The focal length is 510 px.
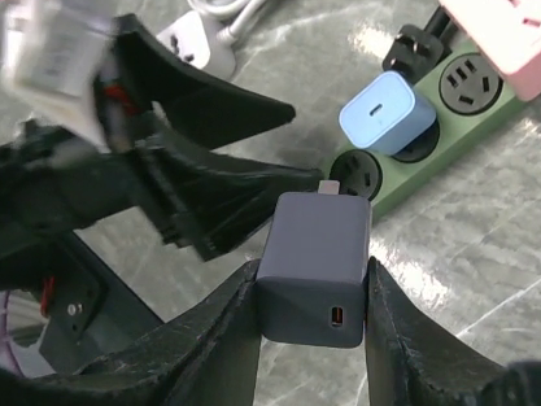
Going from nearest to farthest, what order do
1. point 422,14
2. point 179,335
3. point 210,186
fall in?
point 179,335
point 210,186
point 422,14

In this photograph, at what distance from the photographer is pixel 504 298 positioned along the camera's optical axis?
0.972 feet

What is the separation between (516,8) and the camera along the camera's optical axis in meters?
0.216

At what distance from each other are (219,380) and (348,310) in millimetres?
43

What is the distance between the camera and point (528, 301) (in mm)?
288

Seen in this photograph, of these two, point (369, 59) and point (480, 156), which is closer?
point (480, 156)

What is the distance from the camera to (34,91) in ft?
0.713

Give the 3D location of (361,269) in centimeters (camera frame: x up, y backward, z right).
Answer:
(-1.6, -12.5, 2.3)

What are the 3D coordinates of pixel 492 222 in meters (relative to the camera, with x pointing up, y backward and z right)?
(-0.012, -0.302, 0.137)

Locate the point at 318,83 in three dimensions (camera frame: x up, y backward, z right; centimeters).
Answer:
(8.8, -37.7, 3.6)

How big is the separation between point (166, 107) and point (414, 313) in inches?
9.89

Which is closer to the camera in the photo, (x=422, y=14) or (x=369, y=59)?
(x=422, y=14)

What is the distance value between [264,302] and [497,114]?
214 millimetres

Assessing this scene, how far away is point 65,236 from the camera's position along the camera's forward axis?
0.532 m

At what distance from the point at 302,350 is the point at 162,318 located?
0.472 feet

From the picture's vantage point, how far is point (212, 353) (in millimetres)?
89

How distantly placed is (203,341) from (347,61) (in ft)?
1.012

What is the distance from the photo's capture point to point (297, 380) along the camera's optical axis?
0.378m

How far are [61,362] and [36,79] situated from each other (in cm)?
39.5

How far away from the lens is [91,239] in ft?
1.698

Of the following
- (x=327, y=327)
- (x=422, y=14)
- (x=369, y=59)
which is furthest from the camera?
(x=369, y=59)

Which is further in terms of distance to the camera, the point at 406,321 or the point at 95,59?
the point at 95,59

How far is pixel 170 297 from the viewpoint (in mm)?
455
